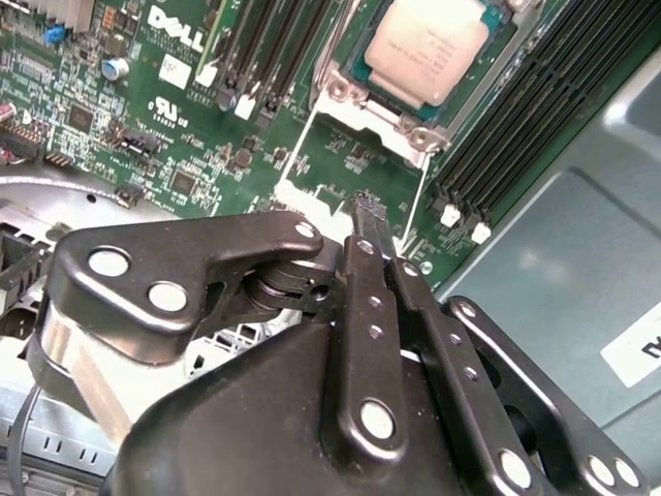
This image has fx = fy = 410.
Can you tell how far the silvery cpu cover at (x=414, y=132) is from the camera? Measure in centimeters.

19.9 cm

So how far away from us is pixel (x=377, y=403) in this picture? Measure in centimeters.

6.7 cm

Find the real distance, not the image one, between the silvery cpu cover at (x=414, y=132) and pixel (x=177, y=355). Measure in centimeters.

16.3 cm

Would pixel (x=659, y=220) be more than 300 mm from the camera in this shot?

no

